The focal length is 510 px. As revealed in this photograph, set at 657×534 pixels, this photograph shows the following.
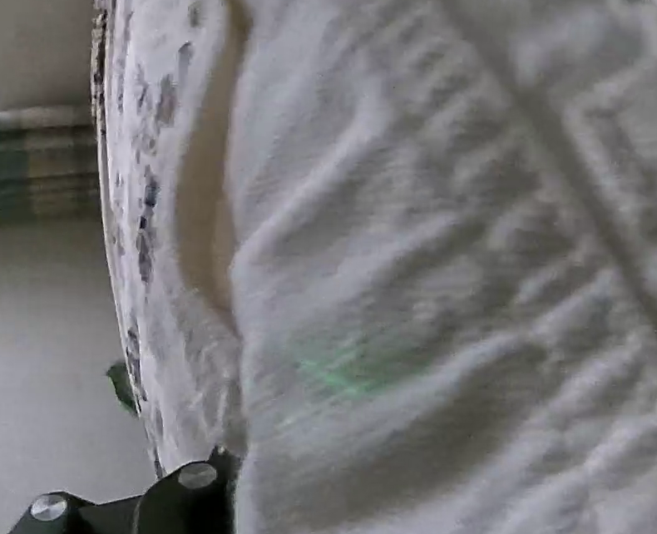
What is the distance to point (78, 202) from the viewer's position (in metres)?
2.424

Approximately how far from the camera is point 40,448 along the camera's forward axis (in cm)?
195.7

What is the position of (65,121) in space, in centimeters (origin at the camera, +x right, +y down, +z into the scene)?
(-119.5, -62.5, 200.7)

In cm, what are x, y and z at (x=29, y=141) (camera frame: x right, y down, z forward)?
(-139.4, -54.5, 201.6)

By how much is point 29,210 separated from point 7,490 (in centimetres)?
137.6

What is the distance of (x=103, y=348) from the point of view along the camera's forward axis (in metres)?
2.239

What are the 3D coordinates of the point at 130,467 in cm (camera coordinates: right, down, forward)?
(-91.9, 90.7, 208.5)

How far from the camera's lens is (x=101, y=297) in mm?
2342

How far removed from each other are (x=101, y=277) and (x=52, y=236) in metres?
0.370

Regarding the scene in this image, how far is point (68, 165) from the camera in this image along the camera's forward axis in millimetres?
2208

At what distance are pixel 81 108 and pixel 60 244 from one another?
748 mm

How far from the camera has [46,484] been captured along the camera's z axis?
1900mm

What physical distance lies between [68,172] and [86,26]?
0.758m

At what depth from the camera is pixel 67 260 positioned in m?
2.378

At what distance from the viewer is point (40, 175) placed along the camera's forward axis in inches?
86.38

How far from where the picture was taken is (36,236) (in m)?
2.372
